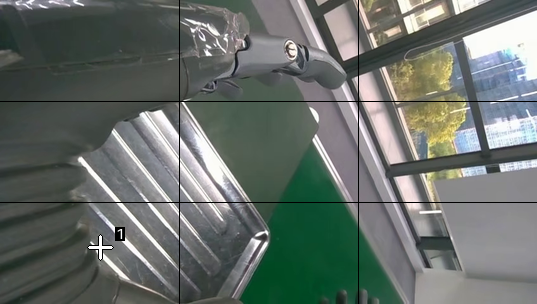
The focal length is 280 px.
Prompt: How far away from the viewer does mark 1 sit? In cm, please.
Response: About 26.8 centimetres

